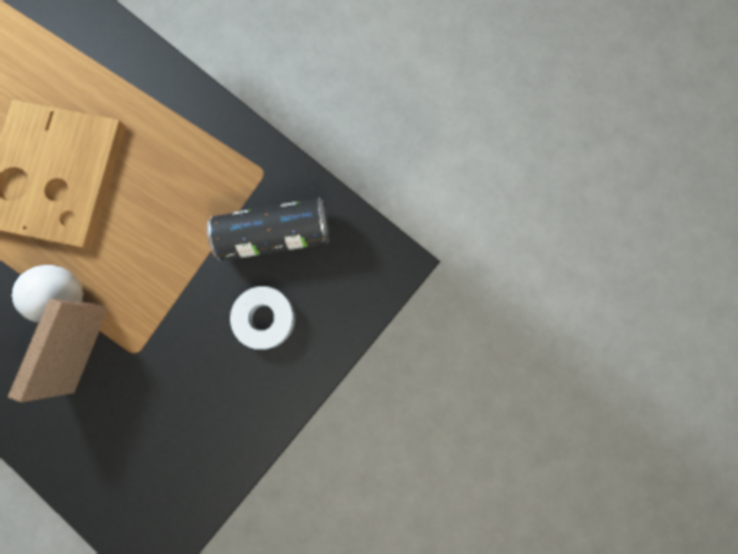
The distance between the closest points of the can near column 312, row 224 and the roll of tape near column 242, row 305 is 3.7cm.
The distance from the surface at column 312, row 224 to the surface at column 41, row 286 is 30.2cm.
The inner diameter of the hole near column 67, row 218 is 1.9cm.
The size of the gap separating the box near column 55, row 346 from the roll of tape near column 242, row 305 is 15.6cm.
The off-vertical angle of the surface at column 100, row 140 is 90°.
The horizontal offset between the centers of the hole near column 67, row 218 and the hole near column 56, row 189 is 4.0cm.
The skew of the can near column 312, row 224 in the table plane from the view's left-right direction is 9°.
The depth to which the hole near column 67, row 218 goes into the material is 0.6cm.
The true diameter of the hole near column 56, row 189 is 3.0cm.
